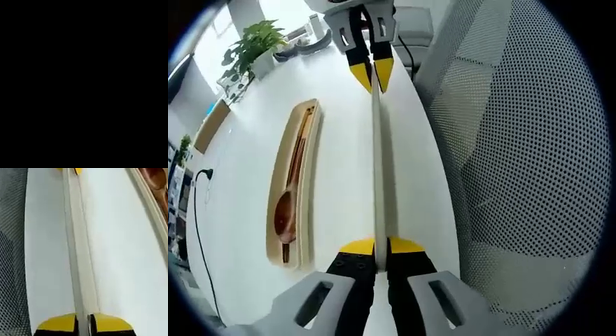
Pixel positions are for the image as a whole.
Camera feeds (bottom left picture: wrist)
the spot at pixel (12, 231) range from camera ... 21.9 cm
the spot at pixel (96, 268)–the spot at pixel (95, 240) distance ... 3.1 cm
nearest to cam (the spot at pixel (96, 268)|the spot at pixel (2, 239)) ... The spot at pixel (96, 268)
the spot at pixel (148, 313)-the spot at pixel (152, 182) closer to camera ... The spot at pixel (148, 313)
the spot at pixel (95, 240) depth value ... 17.9 cm
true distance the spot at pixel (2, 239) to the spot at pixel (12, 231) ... 2.4 cm
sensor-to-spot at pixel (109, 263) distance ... 16.8 cm
